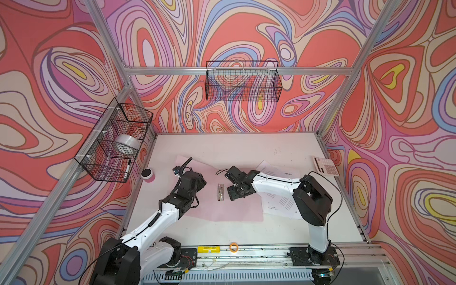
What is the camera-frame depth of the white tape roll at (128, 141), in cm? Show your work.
Physical size ~ 11.7 cm
Edges: (116, 137), (141, 145)
Size in pixels = sqrt((141 - 116)**2 + (145 - 137)**2) = 26 px
Focal length ~ 170 px
Distance from the camera = focal length * physical size / size in pixels = 170 * 11.7 / 26 = 76.5 cm
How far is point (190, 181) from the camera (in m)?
0.643
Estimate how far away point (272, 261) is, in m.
0.739
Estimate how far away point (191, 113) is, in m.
1.155
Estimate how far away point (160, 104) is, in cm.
109.8
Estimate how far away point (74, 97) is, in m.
0.632
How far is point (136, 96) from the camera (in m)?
1.012
